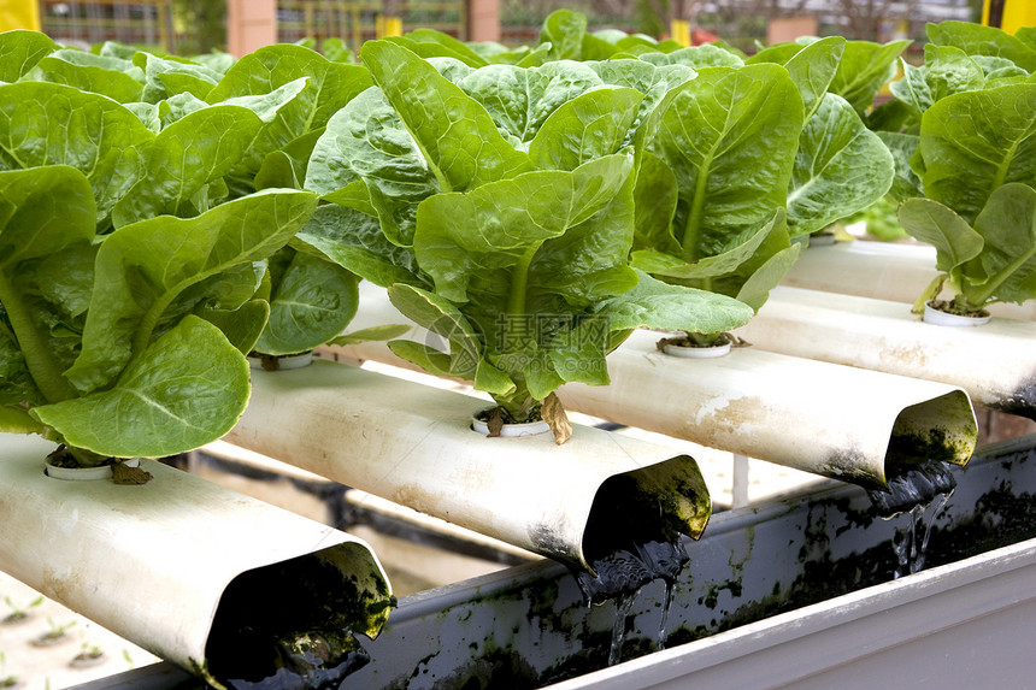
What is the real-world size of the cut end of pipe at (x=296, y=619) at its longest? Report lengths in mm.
108 mm
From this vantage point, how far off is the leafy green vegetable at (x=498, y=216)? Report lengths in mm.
828 mm
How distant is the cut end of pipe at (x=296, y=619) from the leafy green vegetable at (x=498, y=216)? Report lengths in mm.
232 mm
